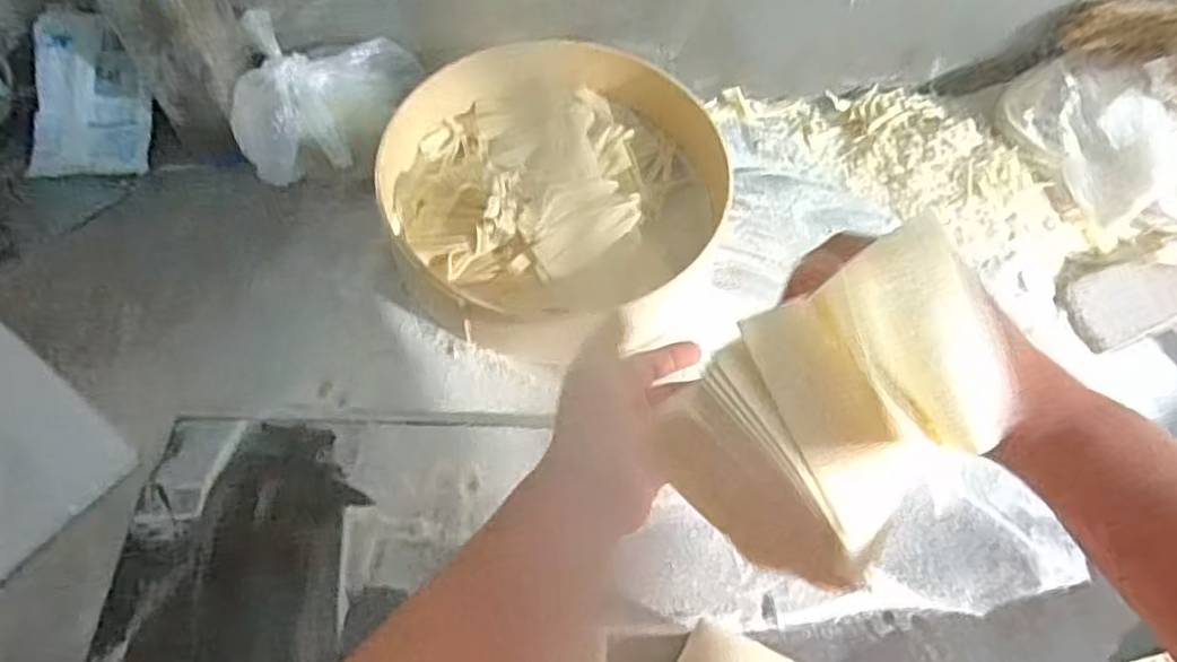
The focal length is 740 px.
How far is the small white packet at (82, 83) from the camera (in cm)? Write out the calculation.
Edges: (89, 12), (89, 176)
Real size ≈ 14.8 cm
Size in pixels = 176 - 12 = 164 px
Depth = focal length * real size / size in pixels = 740 * 14.8 / 164 = 66.8 cm
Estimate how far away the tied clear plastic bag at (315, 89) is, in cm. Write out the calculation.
Edges: (235, 83), (418, 81)
Real size ≈ 16.0 cm
Size in pixels = sqrt((418 - 235)^2 + (83 - 81)^2) = 183 px
Depth = focal length * real size / size in pixels = 740 * 16.0 / 183 = 64.7 cm
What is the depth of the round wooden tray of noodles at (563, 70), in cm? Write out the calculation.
Edges: (374, 179), (734, 181)
Real size ≈ 31.1 cm
Size in pixels = sqrt((734 - 374)^2 + (181 - 179)^2) = 360 px
Depth = focal length * real size / size in pixels = 740 * 31.1 / 360 = 63.9 cm
